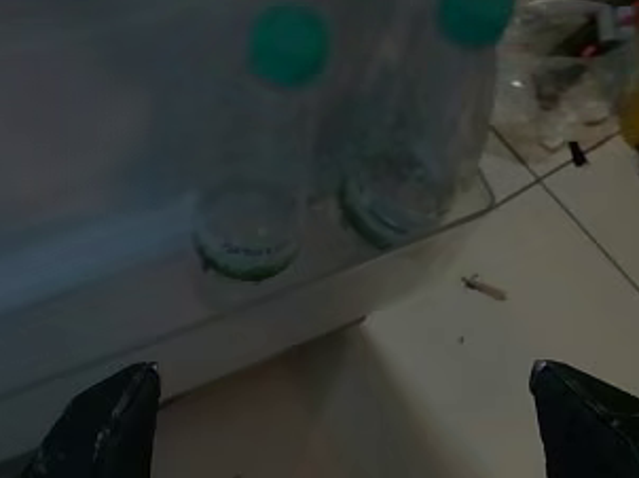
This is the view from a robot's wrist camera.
(1) In this picture, how far from the camera is the green cap at pixel (288, 37), in centimeters? Leave out the unit.
Solution: 30.6
(2) Teleop here, how wide is the green cap at pixel (288, 37) so I can set the jaws, in centimeters? Leave out the unit.
Solution: 2.8
